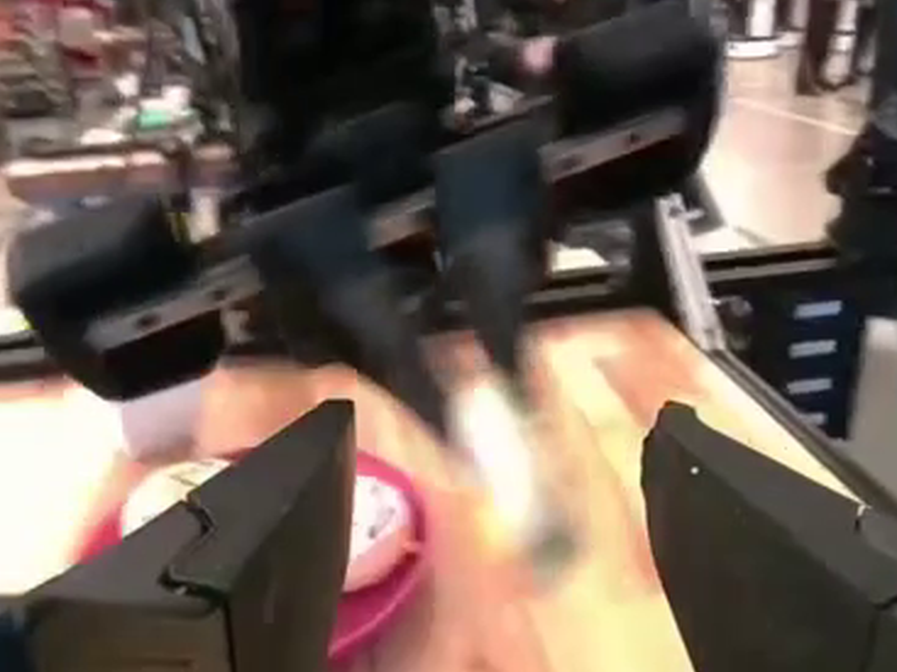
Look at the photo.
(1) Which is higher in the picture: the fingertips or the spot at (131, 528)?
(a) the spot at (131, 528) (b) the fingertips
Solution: b
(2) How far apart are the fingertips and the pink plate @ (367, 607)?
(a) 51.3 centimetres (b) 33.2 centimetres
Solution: b
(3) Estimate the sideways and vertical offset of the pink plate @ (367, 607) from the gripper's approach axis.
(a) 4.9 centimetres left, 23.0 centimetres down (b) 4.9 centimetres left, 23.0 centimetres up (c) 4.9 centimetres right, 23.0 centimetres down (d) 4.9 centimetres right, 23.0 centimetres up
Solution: a
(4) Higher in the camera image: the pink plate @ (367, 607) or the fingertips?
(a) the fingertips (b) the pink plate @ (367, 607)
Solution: a
